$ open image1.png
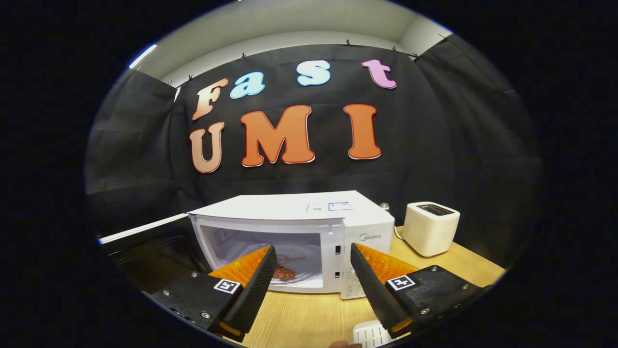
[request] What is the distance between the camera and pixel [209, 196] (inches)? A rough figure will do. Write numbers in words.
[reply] twenty-nine inches
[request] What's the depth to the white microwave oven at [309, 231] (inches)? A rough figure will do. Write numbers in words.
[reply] nine inches
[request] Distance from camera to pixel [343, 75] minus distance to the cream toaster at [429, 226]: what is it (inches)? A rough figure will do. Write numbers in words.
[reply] thirteen inches
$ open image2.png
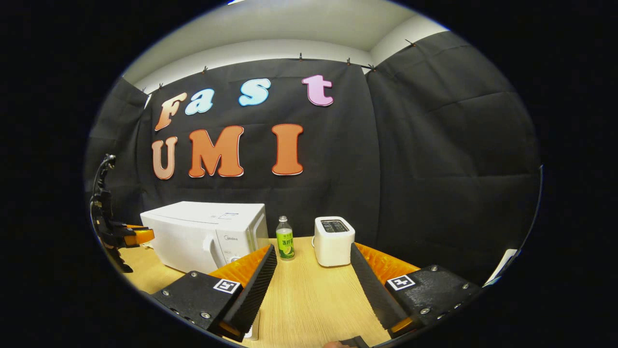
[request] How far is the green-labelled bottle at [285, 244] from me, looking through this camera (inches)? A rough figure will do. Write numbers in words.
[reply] twenty inches
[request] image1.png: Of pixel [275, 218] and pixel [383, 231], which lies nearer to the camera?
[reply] pixel [383, 231]
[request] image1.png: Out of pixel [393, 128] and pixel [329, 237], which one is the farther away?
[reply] pixel [393, 128]
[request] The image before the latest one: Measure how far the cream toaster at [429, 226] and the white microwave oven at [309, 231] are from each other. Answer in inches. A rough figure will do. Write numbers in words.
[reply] fourteen inches
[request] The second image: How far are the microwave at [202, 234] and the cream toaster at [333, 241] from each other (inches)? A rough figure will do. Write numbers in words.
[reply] fifteen inches
